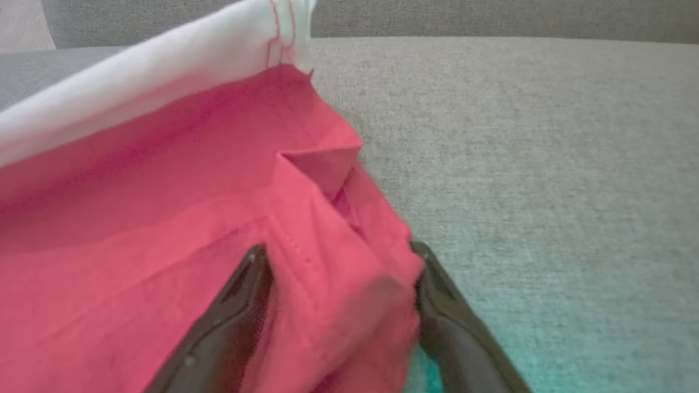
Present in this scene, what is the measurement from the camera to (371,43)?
16.4cm

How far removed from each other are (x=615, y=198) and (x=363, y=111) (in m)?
0.087

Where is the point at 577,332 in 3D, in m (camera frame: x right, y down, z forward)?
(0.059, 0.035, 0.092)

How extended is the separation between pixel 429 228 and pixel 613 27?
0.922ft

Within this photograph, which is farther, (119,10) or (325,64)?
(119,10)

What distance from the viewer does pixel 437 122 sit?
0.131m

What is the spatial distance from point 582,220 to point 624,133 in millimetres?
44

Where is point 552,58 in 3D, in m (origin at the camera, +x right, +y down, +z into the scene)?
(0.083, -0.057, 0.154)

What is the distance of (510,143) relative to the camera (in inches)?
4.94

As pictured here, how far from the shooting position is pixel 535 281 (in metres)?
0.099

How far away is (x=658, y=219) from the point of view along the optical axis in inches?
4.36

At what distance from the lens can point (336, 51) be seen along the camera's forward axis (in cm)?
15.9

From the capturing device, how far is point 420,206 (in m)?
0.113

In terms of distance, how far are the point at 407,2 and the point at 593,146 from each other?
19.1cm

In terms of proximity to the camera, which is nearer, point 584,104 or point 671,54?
point 584,104

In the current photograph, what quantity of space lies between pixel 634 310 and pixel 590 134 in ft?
0.205

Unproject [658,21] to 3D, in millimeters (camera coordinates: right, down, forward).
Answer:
(234, -133, 282)

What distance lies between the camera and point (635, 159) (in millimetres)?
123

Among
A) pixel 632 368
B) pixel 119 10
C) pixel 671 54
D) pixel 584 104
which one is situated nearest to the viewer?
pixel 632 368

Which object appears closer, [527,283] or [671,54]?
[527,283]

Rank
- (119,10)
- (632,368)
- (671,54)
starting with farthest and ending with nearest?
(119,10) > (671,54) > (632,368)

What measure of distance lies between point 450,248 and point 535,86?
8.1cm

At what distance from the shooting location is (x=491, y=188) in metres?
0.115
